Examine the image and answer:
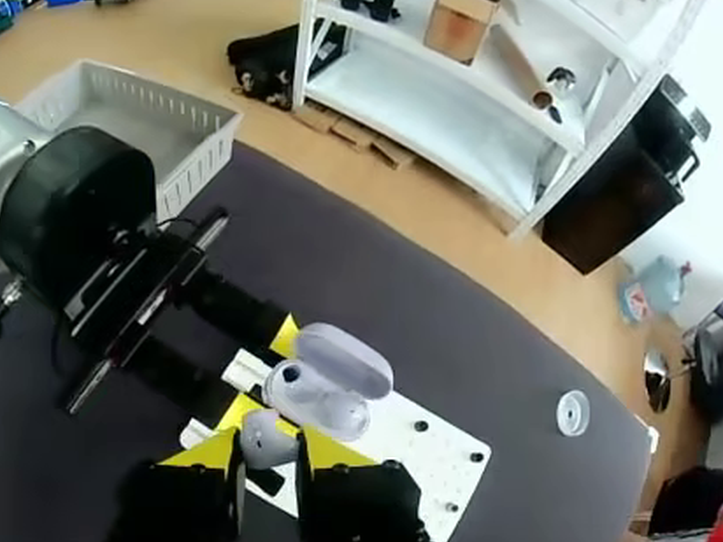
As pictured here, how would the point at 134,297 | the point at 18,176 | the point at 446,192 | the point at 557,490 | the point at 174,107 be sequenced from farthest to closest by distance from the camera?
the point at 446,192 > the point at 174,107 > the point at 557,490 > the point at 134,297 > the point at 18,176

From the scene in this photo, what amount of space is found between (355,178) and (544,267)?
3.087 feet

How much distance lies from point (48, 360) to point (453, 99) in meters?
1.89

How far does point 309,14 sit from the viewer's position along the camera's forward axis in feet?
3.77

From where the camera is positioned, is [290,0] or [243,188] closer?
[243,188]

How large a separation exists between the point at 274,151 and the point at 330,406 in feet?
4.76

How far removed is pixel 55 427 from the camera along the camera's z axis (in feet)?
0.82

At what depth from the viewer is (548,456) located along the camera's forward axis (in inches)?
15.36

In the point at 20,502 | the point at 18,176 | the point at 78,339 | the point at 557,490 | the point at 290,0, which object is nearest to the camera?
the point at 18,176

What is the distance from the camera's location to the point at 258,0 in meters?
2.11

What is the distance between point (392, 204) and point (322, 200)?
1.05 meters

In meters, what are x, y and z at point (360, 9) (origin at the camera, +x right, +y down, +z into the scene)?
(0.053, -0.961, 1.124)

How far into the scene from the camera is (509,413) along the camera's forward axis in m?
0.40

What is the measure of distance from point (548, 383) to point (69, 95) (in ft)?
2.69

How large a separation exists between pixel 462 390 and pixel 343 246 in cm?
21.5

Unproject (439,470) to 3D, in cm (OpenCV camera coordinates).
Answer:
(9.1, 20.4, 34.3)

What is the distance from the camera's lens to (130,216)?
13.4 cm

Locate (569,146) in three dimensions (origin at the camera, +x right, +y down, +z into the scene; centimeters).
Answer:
(74.7, -43.6, 110.3)

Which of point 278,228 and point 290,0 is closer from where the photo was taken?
point 278,228

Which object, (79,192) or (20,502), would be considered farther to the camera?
(20,502)

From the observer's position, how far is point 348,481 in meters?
0.08

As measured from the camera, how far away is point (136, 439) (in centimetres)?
27.7

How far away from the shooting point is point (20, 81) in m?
1.33
